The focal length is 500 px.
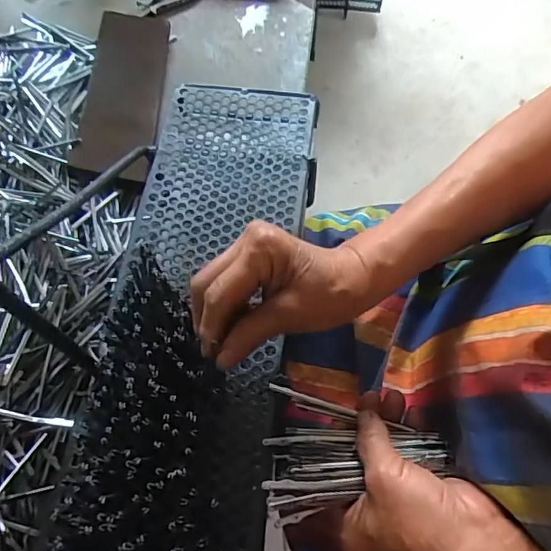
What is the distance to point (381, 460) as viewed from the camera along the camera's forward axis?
300 mm

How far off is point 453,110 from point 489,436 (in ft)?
3.998

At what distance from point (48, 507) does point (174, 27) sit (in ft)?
1.916

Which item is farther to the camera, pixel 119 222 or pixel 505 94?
pixel 505 94

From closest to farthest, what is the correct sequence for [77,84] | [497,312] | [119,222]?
[497,312], [119,222], [77,84]

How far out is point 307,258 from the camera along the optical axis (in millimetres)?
306

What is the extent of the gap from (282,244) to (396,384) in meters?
0.196

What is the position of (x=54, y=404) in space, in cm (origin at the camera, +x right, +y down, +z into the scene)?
(-19.1, 11.1, 43.2)

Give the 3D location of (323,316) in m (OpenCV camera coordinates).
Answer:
(0.030, 0.026, 0.311)

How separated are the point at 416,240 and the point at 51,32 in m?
0.583

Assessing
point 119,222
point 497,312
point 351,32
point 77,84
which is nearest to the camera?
point 497,312

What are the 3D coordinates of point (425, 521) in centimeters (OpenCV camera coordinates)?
(8.2, 13.4, 27.1)

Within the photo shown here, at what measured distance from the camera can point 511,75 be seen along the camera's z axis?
1.356 m

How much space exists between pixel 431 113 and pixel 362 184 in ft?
1.056

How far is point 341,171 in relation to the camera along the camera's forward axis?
1222 mm

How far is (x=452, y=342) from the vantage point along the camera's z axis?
34.5cm

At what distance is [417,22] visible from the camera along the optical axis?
1.463 metres

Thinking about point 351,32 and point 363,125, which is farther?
point 351,32

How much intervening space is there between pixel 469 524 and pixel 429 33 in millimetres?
1496

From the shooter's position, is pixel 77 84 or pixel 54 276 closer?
pixel 54 276

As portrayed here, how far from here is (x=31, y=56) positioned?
24.97 inches

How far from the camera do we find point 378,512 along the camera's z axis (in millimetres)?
287

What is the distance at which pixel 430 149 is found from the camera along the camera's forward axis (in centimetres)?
120.7
